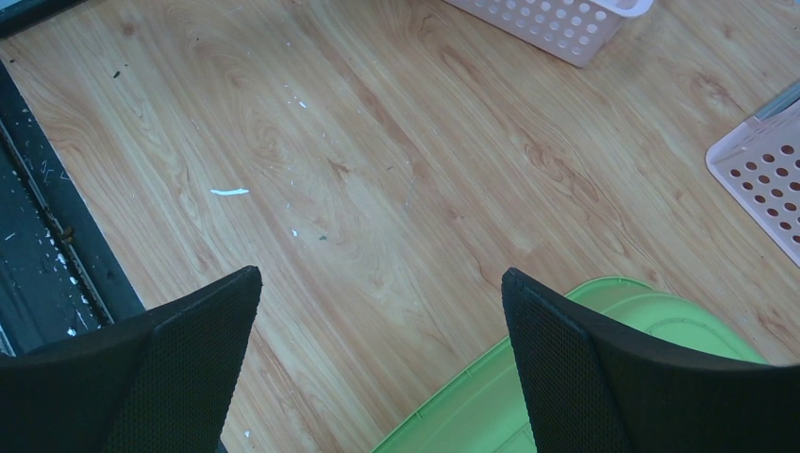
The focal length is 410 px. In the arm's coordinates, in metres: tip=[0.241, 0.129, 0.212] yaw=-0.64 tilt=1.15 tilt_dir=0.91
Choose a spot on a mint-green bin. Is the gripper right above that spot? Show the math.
Mint-green bin: at (471, 419)
Going straight down, the gripper lands at: (377, 313)
Error right in the picture ≈ 0.063 m
Error up in the picture ≈ -0.071 m
Picture right, in the arm's axes = (cos(yaw), sin(yaw)) = (cos(-0.64), sin(-0.64)) = (0.802, -0.597)
Picture up, in the arm's axes = (-sin(yaw), cos(yaw)) = (0.597, 0.802)
Move = error right · picture right + error up · picture up = 0.063 · (0.802, -0.597) + (-0.071) · (0.597, 0.802) = (0.008, -0.095) m
Goal = tip + move = (0.241, 0.129) + (0.008, -0.095) = (0.249, 0.034) m
Length of the move = √(0.008² + (-0.095)²) = 0.095 m
Lined up (within 0.02 m)? 0.095 ≥ 0.02, so no
